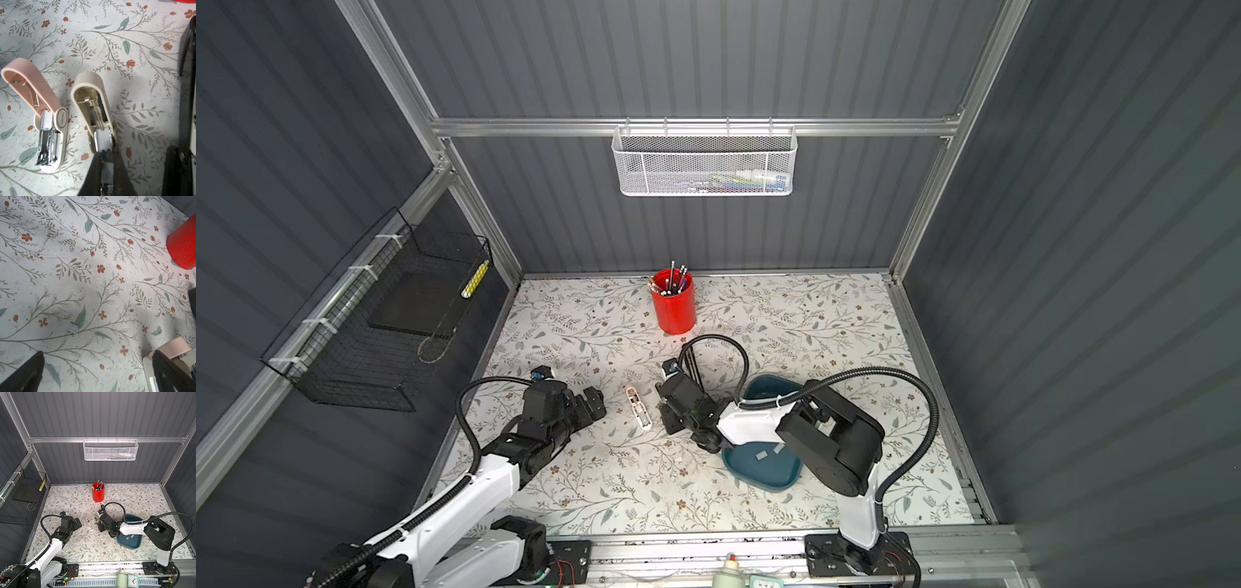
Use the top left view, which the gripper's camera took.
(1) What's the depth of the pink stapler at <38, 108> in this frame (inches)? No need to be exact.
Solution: 5 in
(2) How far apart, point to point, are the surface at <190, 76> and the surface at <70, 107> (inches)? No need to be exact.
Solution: 5 in
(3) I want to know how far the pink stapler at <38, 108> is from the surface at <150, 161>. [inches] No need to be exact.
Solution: 5 in
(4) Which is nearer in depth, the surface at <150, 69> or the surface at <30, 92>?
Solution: the surface at <30, 92>
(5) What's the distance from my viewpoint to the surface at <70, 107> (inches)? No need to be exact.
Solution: 6 in
